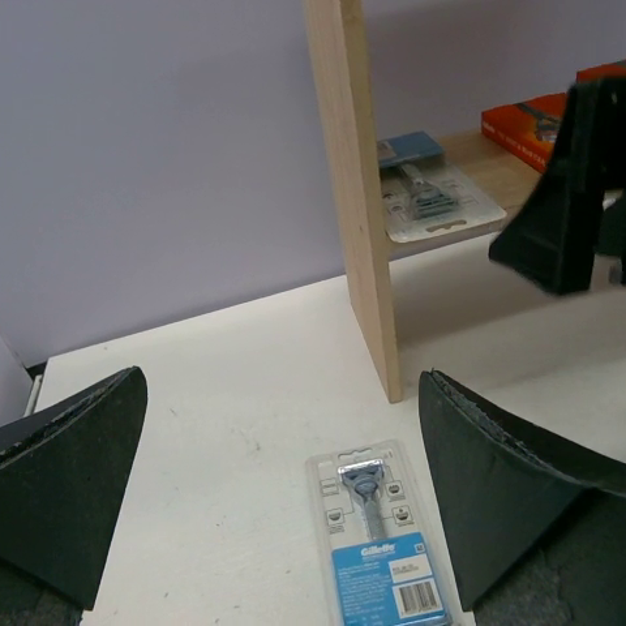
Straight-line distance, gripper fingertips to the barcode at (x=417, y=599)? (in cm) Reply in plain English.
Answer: The straight-line distance between the gripper tips and the barcode at (x=417, y=599) is 33 cm.
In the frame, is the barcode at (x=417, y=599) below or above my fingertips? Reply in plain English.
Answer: The barcode at (x=417, y=599) appears below the fingertips in the frame.
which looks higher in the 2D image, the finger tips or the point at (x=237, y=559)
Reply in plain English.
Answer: In the 2D image, the finger tips appear higher than the point at (x=237, y=559).
